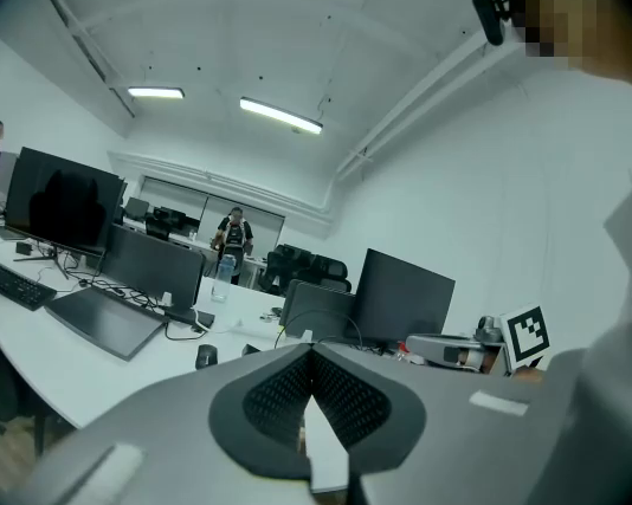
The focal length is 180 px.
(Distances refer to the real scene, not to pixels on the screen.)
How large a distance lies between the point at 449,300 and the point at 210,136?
4.391 meters

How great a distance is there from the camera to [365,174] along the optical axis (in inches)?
116.57

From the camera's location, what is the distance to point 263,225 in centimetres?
363.4

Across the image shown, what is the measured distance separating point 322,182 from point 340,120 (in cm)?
125.2

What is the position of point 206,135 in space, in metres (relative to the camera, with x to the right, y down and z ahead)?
(-2.196, -2.400, 2.893)

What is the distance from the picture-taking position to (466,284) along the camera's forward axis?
994 millimetres

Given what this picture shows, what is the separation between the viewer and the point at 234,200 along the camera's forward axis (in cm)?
342.4

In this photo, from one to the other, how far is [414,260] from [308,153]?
118.04 inches

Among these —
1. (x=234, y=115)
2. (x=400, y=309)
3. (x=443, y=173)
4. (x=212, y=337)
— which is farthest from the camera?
(x=234, y=115)

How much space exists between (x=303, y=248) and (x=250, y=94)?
3.021 m

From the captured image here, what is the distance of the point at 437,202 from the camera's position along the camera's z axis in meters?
1.425

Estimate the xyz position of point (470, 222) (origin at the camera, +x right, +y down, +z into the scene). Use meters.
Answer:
(1.130, -0.220, 1.075)

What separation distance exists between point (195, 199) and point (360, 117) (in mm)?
3520

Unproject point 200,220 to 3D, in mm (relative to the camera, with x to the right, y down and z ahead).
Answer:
(-2448, -692, 3364)

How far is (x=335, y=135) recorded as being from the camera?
2.845 m

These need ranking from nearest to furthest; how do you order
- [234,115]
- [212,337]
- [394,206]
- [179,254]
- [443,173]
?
[212,337], [179,254], [443,173], [394,206], [234,115]

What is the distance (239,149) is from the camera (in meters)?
3.084

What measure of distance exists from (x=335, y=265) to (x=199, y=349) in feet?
4.122

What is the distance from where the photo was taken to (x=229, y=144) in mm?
3025

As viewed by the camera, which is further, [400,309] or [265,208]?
[265,208]

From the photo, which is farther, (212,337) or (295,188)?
(295,188)

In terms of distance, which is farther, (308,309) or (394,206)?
(394,206)

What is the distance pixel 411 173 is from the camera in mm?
1845
